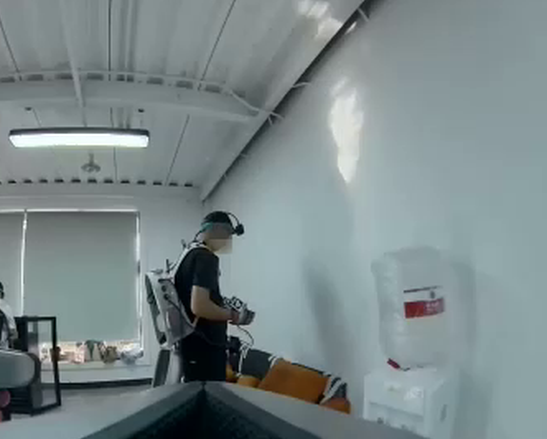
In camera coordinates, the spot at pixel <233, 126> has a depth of 2.48 meters.
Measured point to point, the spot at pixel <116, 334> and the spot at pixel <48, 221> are 1.88 meters apart.
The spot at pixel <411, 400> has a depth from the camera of 0.71 meters.
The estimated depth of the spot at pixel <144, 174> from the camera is 3.02 meters.
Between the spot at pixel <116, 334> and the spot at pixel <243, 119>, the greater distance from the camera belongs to the spot at pixel <116, 334>.
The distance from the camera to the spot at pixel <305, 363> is 1.64 meters.
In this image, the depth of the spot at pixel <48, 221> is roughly 2.52 meters.
